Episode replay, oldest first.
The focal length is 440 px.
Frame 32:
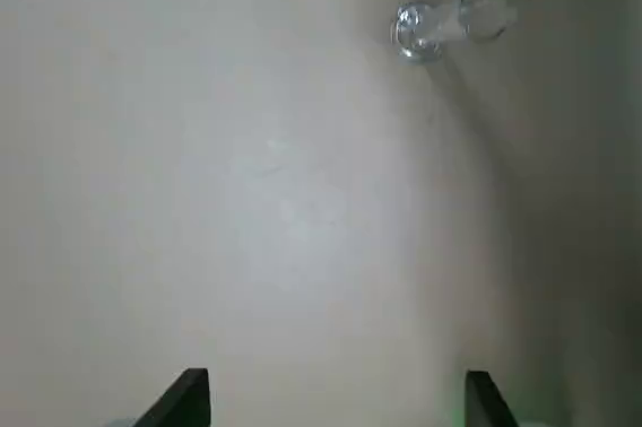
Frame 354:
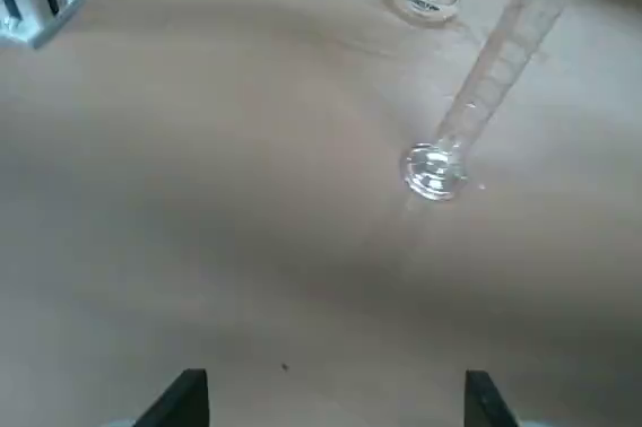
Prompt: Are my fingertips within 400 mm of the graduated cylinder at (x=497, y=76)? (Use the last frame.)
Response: Yes.

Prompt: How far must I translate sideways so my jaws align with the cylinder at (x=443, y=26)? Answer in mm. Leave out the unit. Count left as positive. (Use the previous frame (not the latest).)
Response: -87

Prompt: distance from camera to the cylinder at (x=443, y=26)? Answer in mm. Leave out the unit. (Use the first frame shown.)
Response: 463

